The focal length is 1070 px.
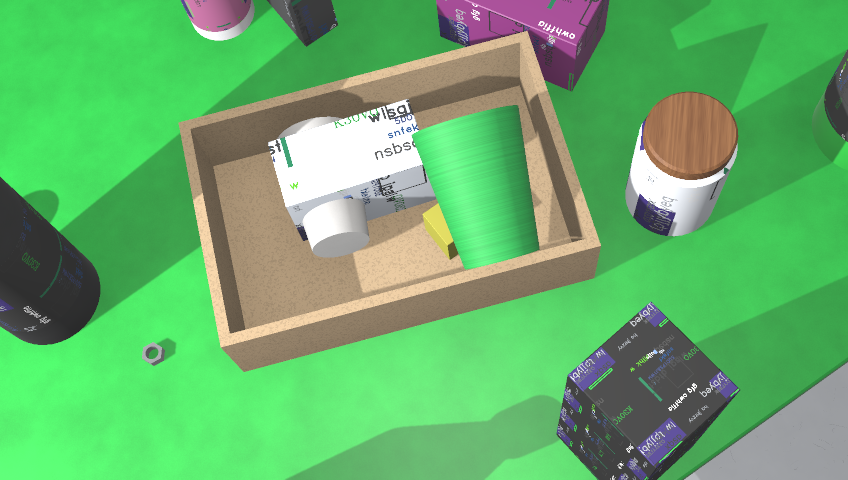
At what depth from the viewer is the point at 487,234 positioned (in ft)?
2.61

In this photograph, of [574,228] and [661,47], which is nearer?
[574,228]

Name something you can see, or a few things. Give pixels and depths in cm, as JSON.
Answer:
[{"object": "nut", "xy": [149, 349], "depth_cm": 88.7}, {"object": "box", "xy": [641, 400], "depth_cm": 65.3}]

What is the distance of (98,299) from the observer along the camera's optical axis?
910mm

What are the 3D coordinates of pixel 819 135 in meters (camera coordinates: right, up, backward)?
(0.335, 0.089, -0.902)

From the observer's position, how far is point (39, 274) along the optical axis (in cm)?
80.6

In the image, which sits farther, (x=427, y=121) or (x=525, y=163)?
(x=427, y=121)

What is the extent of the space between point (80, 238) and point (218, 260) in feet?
0.54

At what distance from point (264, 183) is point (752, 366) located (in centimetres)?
43.8

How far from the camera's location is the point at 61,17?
102.2cm

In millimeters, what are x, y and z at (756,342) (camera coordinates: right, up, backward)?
(267, -82, -854)

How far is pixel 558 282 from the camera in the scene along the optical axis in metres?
0.87

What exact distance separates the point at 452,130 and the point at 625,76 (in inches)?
9.36

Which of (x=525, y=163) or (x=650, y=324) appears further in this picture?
(x=525, y=163)

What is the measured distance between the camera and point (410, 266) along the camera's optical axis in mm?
898

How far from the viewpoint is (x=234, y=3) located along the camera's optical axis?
960 mm

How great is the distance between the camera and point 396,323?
2.829ft

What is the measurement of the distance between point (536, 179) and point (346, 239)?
6.93 inches
